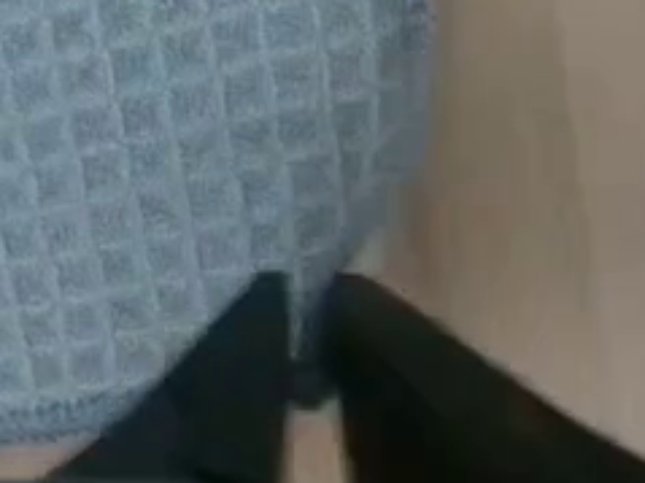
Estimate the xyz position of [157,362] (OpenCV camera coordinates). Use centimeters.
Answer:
(-2.6, 1.9, 13.6)

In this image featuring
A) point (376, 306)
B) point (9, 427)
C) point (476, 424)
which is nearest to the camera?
point (476, 424)

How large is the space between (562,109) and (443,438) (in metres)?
0.065

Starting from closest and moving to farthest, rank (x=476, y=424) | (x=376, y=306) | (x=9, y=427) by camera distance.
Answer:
(x=476, y=424), (x=376, y=306), (x=9, y=427)

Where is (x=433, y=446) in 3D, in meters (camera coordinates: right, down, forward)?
(0.009, 0.016, 0.072)

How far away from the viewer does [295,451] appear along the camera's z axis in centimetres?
14.0

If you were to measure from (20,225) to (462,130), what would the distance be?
6.7cm

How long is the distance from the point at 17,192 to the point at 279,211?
0.132ft

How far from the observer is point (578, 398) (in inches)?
5.20

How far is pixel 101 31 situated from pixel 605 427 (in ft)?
0.304

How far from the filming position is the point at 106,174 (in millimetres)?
127

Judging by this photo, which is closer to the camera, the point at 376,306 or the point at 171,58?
the point at 376,306

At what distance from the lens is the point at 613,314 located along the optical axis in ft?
0.419

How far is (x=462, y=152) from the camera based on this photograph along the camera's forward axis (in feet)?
0.403

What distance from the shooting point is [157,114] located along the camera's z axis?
0.405 ft

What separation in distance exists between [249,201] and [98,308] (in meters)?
0.030

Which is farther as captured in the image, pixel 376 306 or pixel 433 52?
pixel 433 52

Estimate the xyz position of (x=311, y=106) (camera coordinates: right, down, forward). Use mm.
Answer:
(-2, -19, 121)

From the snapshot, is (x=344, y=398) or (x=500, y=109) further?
(x=500, y=109)

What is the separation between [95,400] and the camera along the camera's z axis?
13.9cm

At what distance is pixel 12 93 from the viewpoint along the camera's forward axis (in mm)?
125

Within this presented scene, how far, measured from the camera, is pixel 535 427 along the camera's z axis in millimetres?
70

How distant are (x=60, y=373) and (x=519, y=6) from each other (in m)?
0.088
